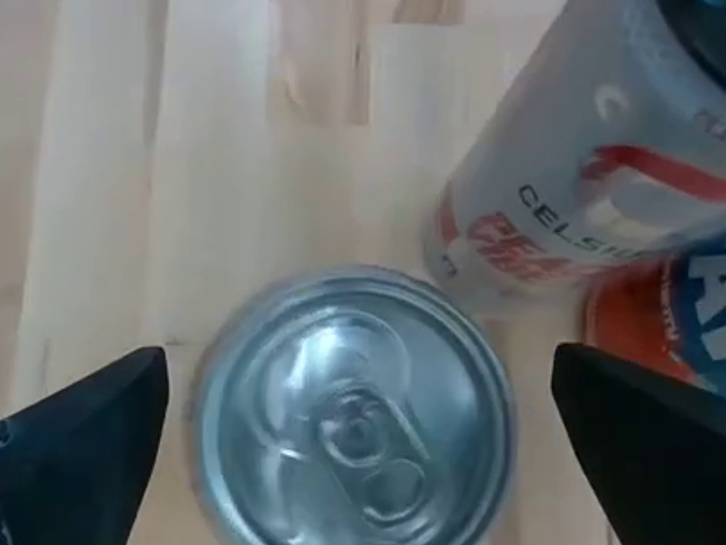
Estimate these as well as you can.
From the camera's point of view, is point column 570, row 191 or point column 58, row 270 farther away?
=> Point column 58, row 270
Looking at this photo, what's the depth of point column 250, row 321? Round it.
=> About 10 cm
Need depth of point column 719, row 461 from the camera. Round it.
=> About 7 cm
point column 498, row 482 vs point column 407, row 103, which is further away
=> Point column 407, row 103
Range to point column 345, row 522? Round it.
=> About 10 cm
